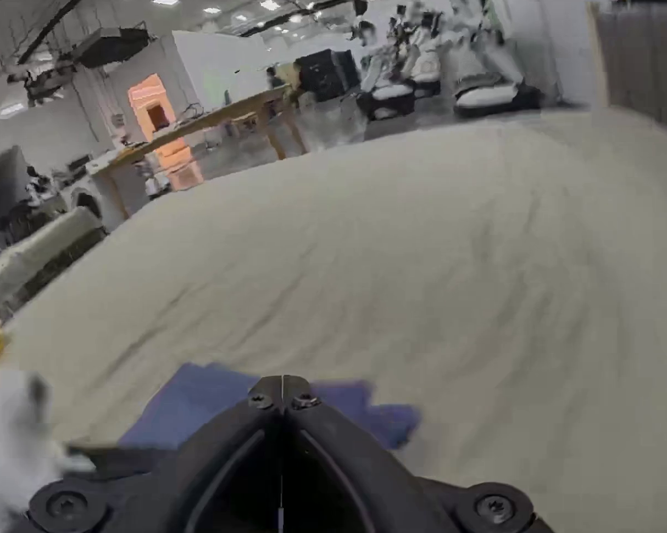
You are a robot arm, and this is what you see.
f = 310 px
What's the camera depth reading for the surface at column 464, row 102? Approximately 208 centimeters.
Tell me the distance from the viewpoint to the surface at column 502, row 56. Depth: 184 centimeters.
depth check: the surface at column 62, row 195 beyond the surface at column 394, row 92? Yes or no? no
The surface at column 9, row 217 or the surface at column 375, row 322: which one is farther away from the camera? The surface at column 9, row 217 is more distant.
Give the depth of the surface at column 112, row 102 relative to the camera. 584 centimeters or so.
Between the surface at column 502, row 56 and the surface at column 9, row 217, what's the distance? Roughly 856 centimeters in a straight line.
